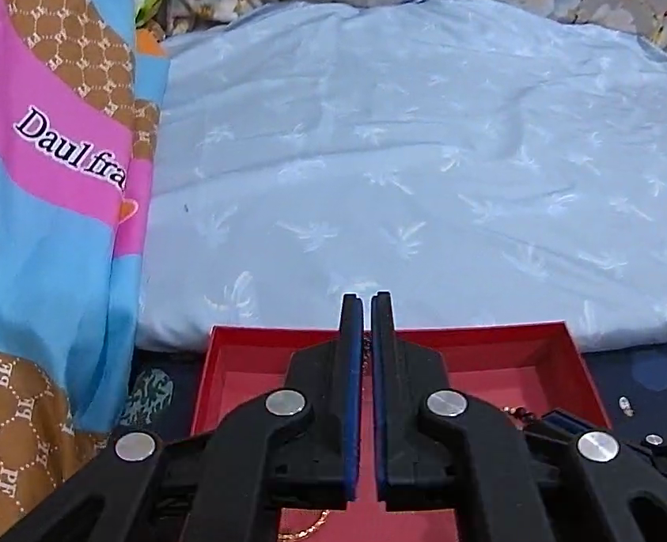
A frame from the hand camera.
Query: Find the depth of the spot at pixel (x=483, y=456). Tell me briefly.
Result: Somewhere near 6.8cm.
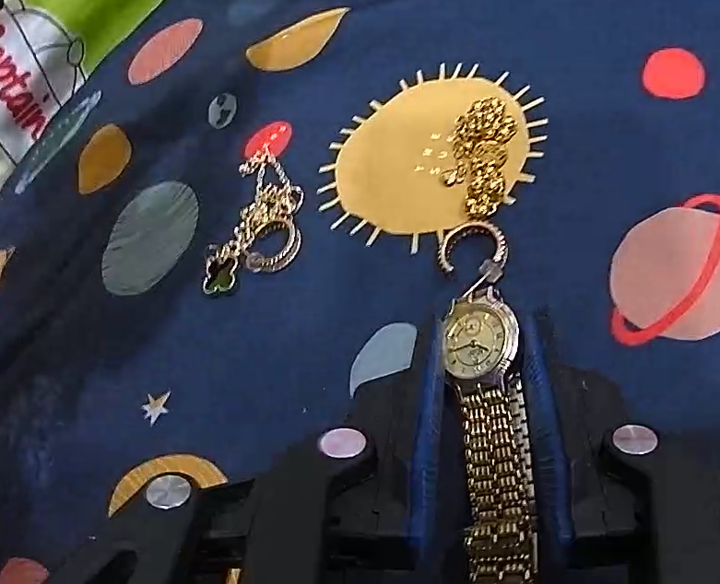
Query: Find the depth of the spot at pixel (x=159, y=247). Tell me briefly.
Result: Somewhere near 20.0cm.
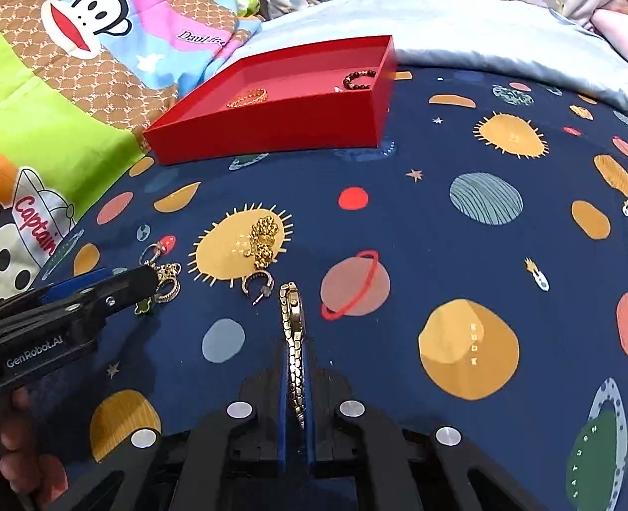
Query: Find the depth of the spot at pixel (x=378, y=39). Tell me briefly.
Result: Somewhere near 33.8cm.
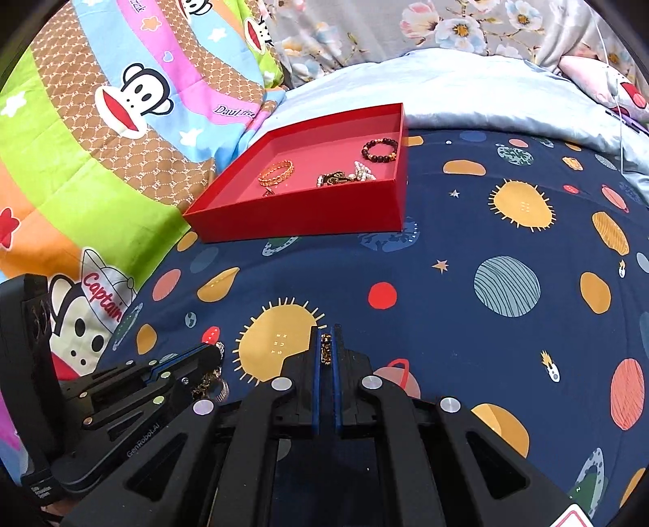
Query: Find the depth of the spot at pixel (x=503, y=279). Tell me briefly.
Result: Somewhere near 13.8cm.
